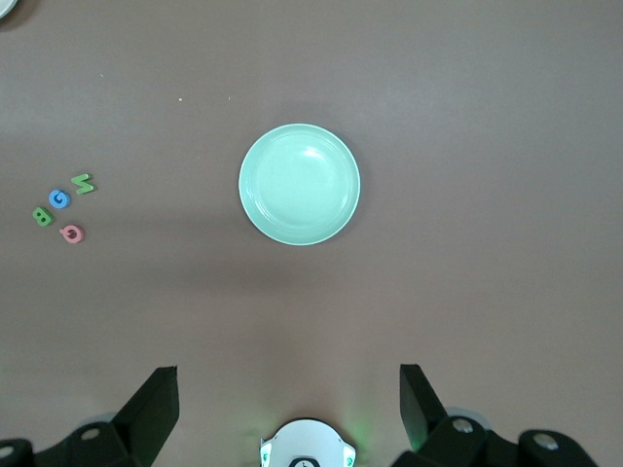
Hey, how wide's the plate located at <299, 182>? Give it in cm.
19.7 cm
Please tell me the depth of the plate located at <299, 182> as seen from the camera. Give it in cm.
63.5 cm
